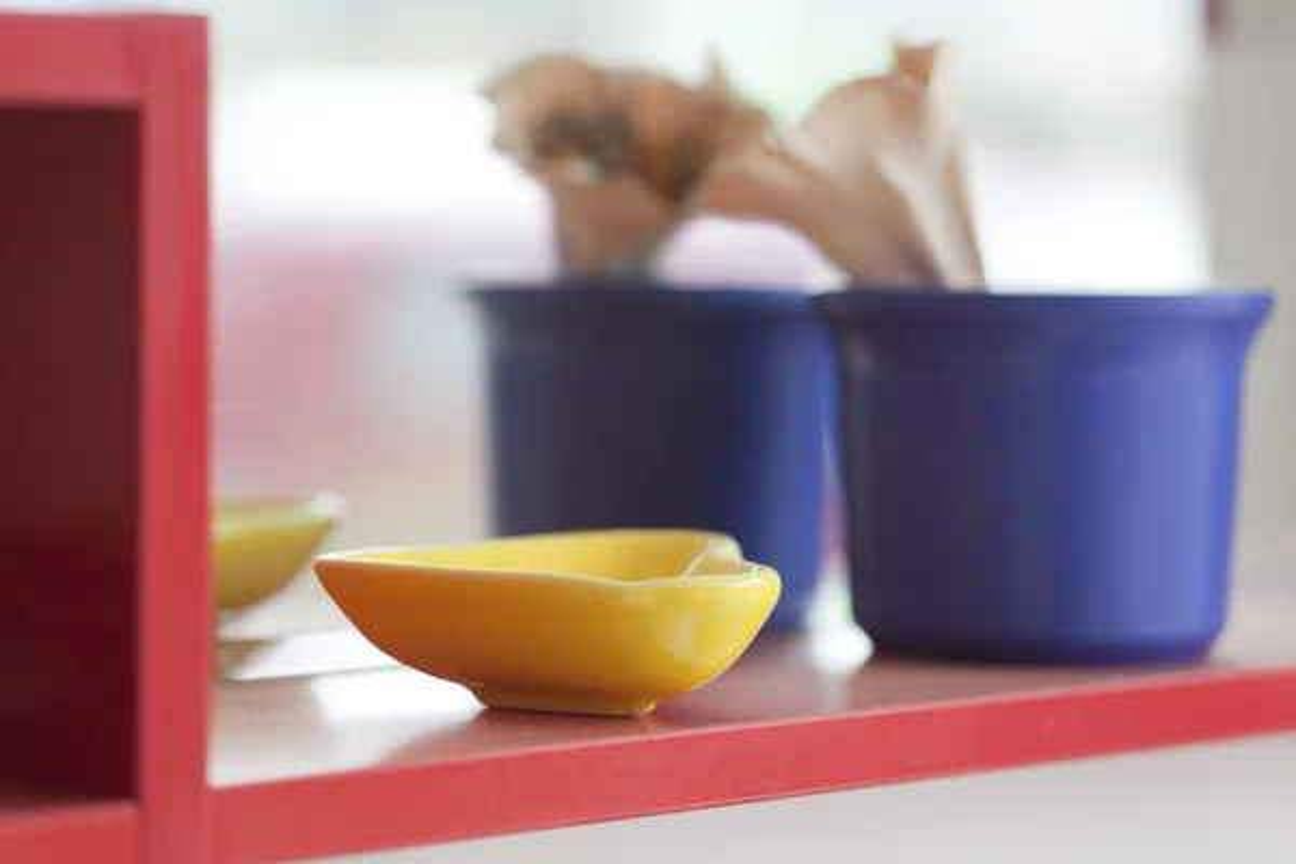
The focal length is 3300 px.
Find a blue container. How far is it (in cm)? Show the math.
Pixel: (1040, 469)
Opposite edges: (845, 469), (1234, 469)
Span in the image = 1234 - 845 = 389 px
Real span: about 9.6 cm
Depth = focal length * real span / span in the image = 3300 * 9.6 / 389 = 81.4 cm
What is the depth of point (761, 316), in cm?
87.4
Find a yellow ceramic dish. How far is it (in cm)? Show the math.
Pixel: (562, 614)
Opposite edges: (342, 610), (765, 618)
Span in the image = sqrt((765 - 342)^2 + (618 - 610)^2) = 423 px
Real span: about 9.4 cm
Depth = focal length * real span / span in the image = 3300 * 9.4 / 423 = 73.3 cm
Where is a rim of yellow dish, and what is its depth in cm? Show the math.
Pixel: (687, 577)
Opposite edges: (316, 560), (778, 577)
Span in the image = sqrt((778 - 316)^2 + (577 - 560)^2) = 462 px
Real span: about 10.9 cm
Depth = focal length * real span / span in the image = 3300 * 10.9 / 462 = 77.9 cm
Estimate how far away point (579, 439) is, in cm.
87.6
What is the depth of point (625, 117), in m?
0.882
